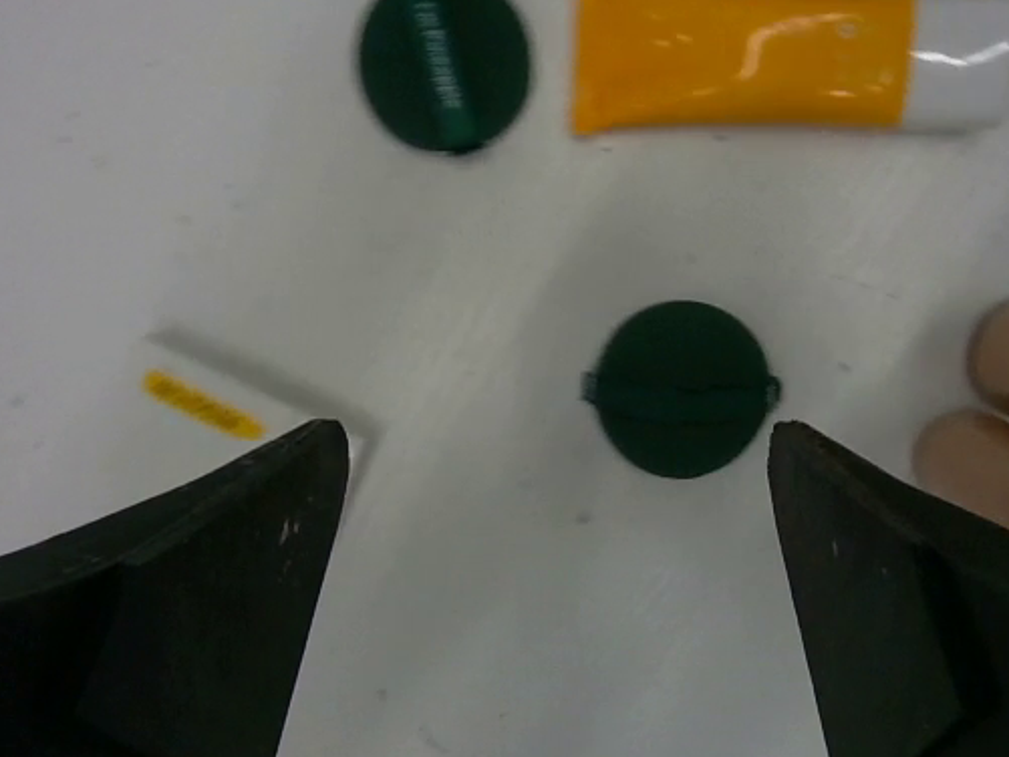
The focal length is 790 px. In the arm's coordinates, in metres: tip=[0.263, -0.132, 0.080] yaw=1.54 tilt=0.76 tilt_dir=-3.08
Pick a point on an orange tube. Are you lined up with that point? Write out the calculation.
Orange tube: at (742, 49)
Spot straight below the gripper: (592, 371)
Offset right in the picture ≈ 0.042 m
Offset up in the picture ≈ 0.088 m
Picture right, in the arm's axes = (cos(yaw), sin(yaw)) = (cos(1.54), sin(1.54)) = (0.031, 1.000)
Picture up, in the arm's axes = (-sin(yaw), cos(yaw)) = (-1.000, 0.031)
Move = offset right × picture right + offset up × picture up = 0.042 × (0.031, 1.000) + 0.088 × (-1.000, 0.031) = (-0.087, 0.045) m
Target = tip + move = (0.263, -0.132) + (-0.087, 0.045) = (0.176, -0.087) m
Distance to move = √((-0.087)² + 0.045²) = 0.098 m
Lined up (within 0.02 m)? 0.098 ≥ 0.02, so no
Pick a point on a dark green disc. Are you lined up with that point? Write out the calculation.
Dark green disc: at (683, 389)
Spot straight below the gripper: (592, 371)
Offset right in the picture ≈ 0.027 m
Offset up in the picture ≈ -0.005 m
Picture right, in the arm's axes = (cos(yaw), sin(yaw)) = (cos(1.54), sin(1.54)) = (0.031, 1.000)
Picture up, in the arm's axes = (-sin(yaw), cos(yaw)) = (-1.000, 0.031)
Move = offset right × picture right + offset up × picture up = 0.027 × (0.031, 1.000) + (-0.005) × (-1.000, 0.031) = (0.006, 0.027) m
Target = tip + move = (0.263, -0.132) + (0.006, 0.027) = (0.269, -0.105) m
Distance to move = √(0.006² + 0.027²) = 0.028 m
Lined up (within 0.02 m)? 0.028 ≥ 0.02, so no
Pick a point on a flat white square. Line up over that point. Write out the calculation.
Flat white square: at (240, 401)
Spot straight below the gripper: (592, 371)
Offset right in the picture ≈ -0.106 m
Offset up in the picture ≈ -0.008 m
Picture right, in the arm's axes = (cos(yaw), sin(yaw)) = (cos(1.54), sin(1.54)) = (0.031, 1.000)
Picture up, in the arm's axes = (-sin(yaw), cos(yaw)) = (-1.000, 0.031)
Move = offset right × picture right + offset up × picture up = -0.106 × (0.031, 1.000) + (-0.008) × (-1.000, 0.031) = (0.005, -0.106) m
Target = tip + move = (0.263, -0.132) + (0.005, -0.106) = (0.268, -0.238) m
Distance to move = √(0.005² + (-0.106)²) = 0.106 m
Already lined up (within 0.02 m)? 0.106 ≥ 0.02, so no
